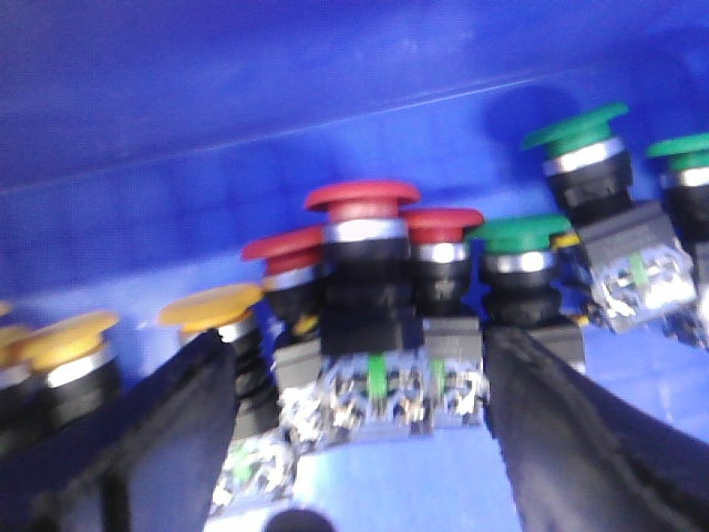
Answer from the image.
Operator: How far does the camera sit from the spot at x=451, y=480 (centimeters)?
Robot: 22.1 centimeters.
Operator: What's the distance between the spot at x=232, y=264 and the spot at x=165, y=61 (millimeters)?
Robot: 100 millimeters.
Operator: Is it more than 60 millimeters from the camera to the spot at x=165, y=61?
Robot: Yes.
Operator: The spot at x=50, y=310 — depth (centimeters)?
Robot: 21.2 centimeters.
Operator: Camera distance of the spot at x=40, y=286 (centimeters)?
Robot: 21.2 centimeters.
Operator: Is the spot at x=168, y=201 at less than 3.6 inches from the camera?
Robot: No.
